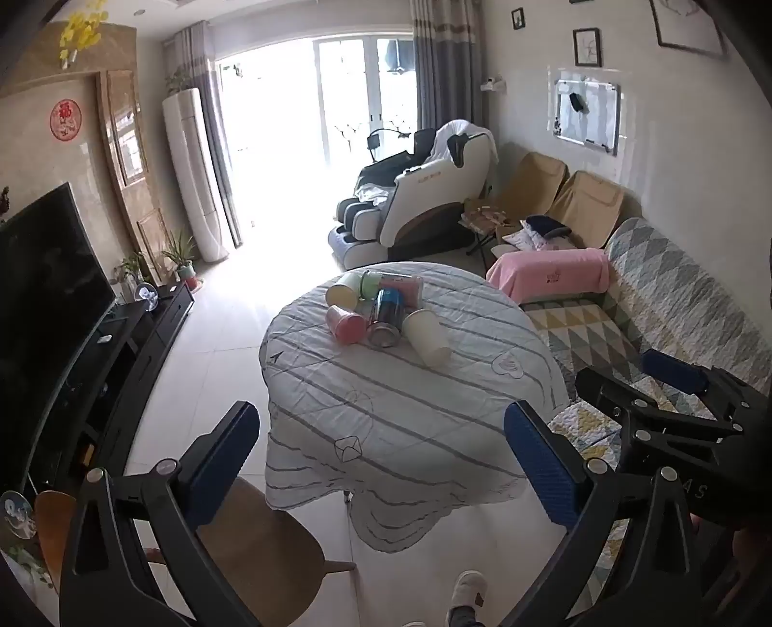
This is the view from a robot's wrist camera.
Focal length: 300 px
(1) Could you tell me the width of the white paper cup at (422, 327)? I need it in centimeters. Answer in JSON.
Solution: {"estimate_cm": 6.4}
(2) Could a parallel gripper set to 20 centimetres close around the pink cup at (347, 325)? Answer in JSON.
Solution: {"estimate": true}
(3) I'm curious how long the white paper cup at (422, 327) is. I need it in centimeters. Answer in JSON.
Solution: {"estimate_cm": 10.7}
